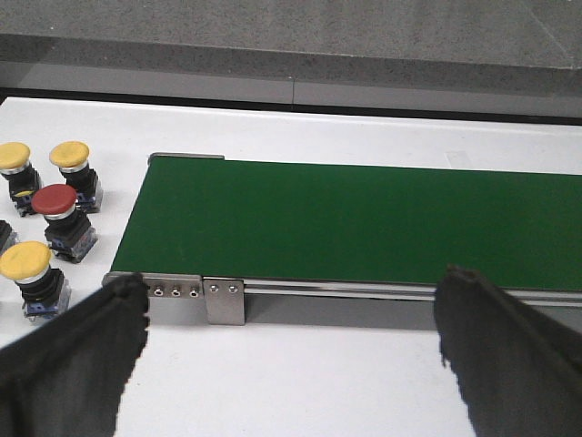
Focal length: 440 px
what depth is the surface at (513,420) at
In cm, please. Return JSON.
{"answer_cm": 8.1}
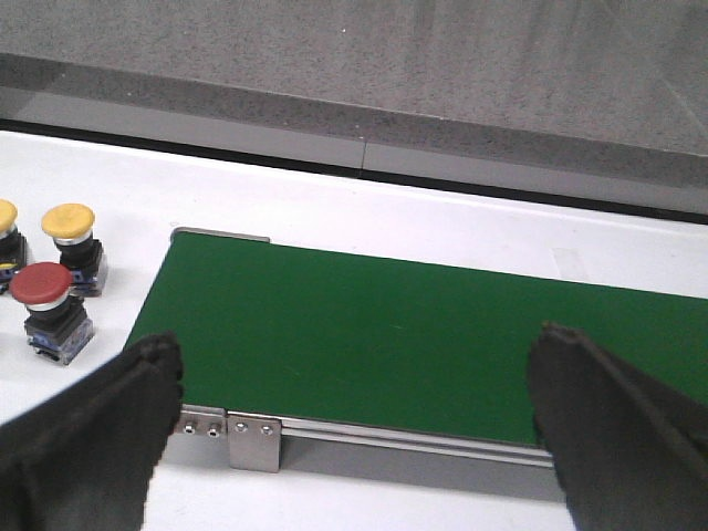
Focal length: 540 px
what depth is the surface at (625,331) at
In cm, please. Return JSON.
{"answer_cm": 41.7}
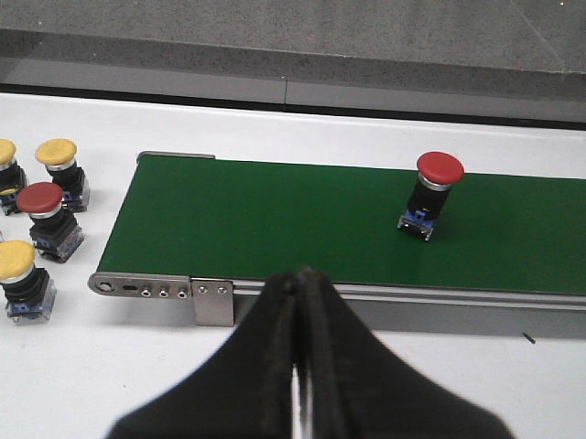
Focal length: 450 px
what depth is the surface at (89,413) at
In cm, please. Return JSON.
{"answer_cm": 34.9}
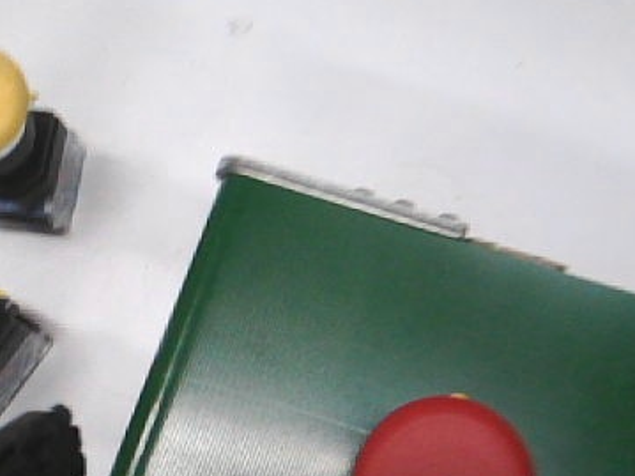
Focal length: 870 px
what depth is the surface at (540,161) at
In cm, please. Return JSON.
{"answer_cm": 33.8}
